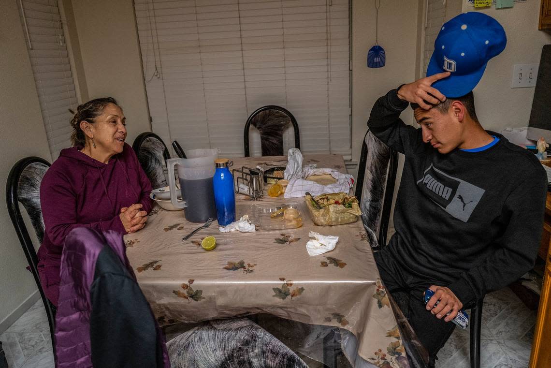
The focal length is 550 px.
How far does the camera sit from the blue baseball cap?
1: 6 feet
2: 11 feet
1: 6 feet
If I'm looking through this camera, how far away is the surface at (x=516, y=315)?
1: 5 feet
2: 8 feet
2: 8 feet
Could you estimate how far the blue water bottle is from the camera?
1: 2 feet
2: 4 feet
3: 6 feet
3: 6 feet
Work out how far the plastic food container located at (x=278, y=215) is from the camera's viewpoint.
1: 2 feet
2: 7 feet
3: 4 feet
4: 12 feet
2: 7 feet
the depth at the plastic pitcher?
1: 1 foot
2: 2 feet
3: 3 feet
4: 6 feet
4: 6 feet
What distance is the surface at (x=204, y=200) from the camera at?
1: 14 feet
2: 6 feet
2: 6 feet
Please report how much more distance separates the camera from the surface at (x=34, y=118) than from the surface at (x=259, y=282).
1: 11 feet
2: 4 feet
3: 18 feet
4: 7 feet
2: 4 feet
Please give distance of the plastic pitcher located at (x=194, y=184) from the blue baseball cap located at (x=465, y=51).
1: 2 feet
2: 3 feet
2: 3 feet
